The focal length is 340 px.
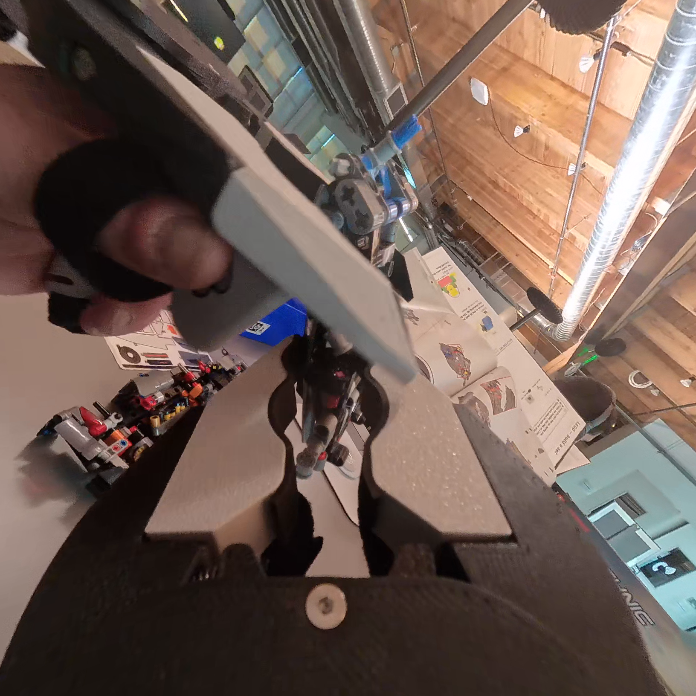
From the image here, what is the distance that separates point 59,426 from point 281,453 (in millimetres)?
234

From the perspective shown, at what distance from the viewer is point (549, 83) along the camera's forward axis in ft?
12.074

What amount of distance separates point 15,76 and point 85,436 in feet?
0.714

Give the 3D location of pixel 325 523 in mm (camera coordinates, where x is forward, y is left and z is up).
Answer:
(433, 31, -234)

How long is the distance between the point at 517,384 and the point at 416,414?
24.18 inches

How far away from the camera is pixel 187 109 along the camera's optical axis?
0.245 feet

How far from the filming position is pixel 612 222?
300.1cm

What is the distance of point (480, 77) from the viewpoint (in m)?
4.048

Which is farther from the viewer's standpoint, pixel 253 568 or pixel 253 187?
pixel 253 187

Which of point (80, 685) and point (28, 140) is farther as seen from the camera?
point (28, 140)

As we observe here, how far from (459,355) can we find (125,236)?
0.514 metres

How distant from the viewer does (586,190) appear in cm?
428.8

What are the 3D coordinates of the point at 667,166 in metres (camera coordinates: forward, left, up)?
(3.054, -2.580, 1.447)

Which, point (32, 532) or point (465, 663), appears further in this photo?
point (32, 532)

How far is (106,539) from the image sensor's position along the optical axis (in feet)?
0.187

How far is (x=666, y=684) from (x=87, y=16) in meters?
0.815

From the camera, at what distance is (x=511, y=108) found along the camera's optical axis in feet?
12.695

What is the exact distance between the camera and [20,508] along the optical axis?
0.196m

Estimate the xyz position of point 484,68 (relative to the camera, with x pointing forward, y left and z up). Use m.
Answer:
(4.046, -1.457, 2.995)

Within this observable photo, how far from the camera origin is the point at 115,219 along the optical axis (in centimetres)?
8.3

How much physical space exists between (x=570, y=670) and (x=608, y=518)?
161.3cm

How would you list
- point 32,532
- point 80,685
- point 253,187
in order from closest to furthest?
point 80,685, point 253,187, point 32,532

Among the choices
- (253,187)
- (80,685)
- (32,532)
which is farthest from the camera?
(32,532)
